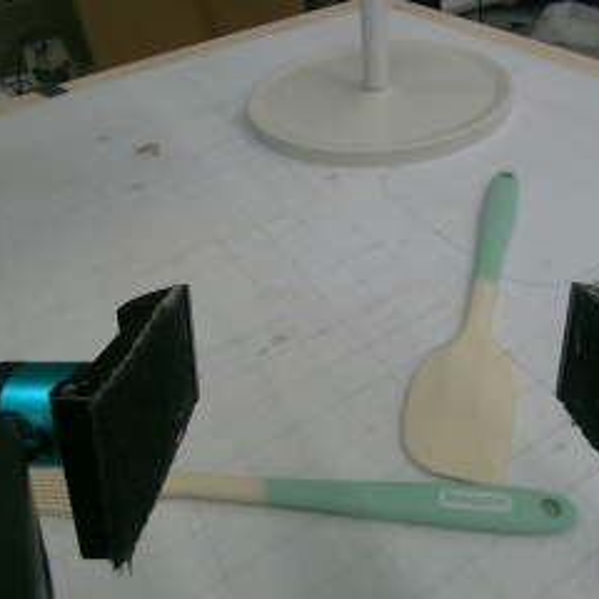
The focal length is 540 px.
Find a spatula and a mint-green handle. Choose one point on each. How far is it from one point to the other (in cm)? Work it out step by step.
Spatula: at (462, 388), depth ≈ 22.2 cm
Mint-green handle: at (438, 505), depth ≈ 18.2 cm
Difference across the image ≈ 3.8 cm
Depth difference = 22.2 − 18.2 = 4.0 cm
Total distance = √(difference across the image² + depth difference²) = √(3.8² + 4.0²) = 5.5 cm
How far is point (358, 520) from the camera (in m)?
0.187
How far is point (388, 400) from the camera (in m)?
0.223
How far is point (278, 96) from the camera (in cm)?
43.5
